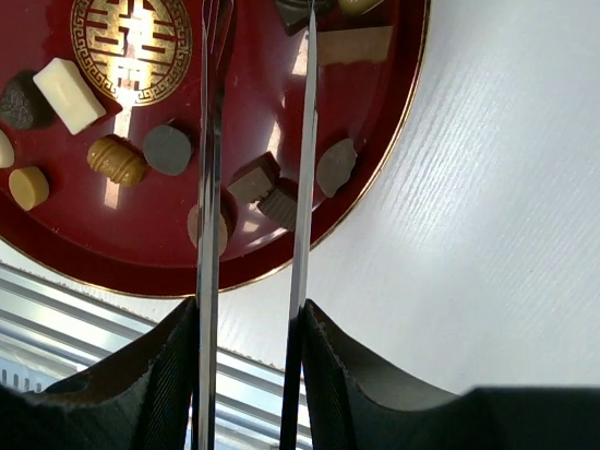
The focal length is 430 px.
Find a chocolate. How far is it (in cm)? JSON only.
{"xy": [23, 106], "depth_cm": 24.2}
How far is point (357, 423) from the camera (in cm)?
6.4
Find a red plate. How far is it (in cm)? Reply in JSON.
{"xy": [122, 240], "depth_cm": 28.8}
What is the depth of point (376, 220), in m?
0.254
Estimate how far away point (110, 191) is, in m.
0.273
